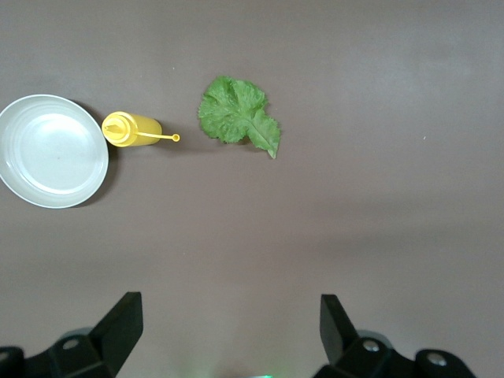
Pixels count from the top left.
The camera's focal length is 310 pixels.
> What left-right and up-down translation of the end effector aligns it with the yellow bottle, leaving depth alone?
Left by 15.9 cm, then up by 11.2 cm
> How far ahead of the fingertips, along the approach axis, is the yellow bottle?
About 25.6 cm
